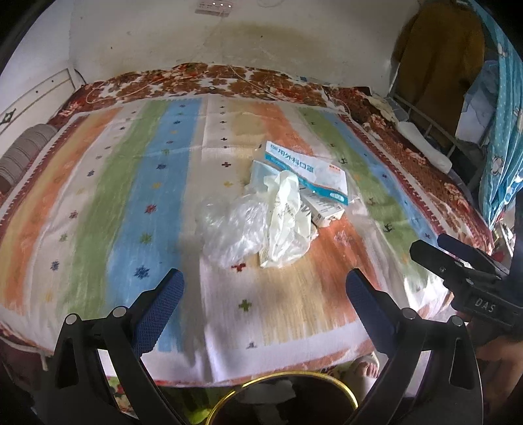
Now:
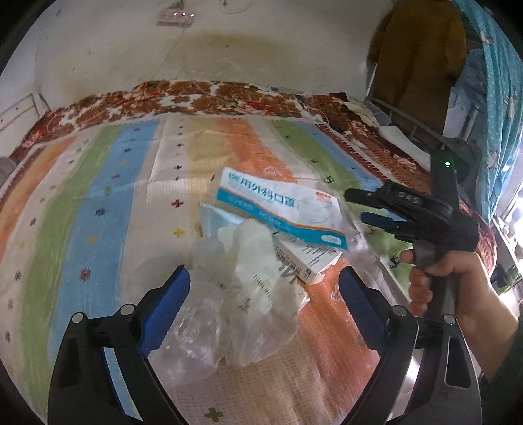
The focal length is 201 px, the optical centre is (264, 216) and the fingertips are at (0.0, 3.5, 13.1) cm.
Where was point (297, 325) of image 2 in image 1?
[308, 246]
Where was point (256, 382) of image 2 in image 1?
[277, 282]
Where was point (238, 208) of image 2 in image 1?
[278, 165]
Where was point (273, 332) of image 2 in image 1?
[293, 244]
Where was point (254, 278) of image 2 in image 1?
[286, 203]
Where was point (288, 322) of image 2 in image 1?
[303, 241]
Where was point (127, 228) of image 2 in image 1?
[186, 178]
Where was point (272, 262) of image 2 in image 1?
[297, 198]
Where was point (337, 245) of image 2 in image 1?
[340, 201]
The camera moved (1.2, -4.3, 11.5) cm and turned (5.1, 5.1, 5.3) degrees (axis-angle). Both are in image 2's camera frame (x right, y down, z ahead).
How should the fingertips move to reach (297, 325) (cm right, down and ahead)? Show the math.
In image 1: (308, 246)
Lens distortion: too large to triangulate
Depth by eye ≈ 17.4 cm
Right of the camera ≈ 3.2 cm
Down from the camera ≈ 10.6 cm
From the fingertips = (right, down, depth) - fingertips = (3.2, 10.6, 17.4) - (0.0, 3.5, 13.1) = (3.2, 7.1, 4.3) cm
Between the fingers? no
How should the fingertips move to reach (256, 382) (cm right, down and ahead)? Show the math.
In image 1: (277, 282)
Lens distortion: too large to triangulate
Depth by eye ≈ 14.4 cm
Right of the camera ≈ -0.8 cm
Down from the camera ≈ 15.9 cm
From the fingertips = (right, down, depth) - fingertips = (-0.8, 15.9, 14.4) - (0.0, 3.5, 13.1) = (-0.8, 12.4, 1.3) cm
Between the fingers? no
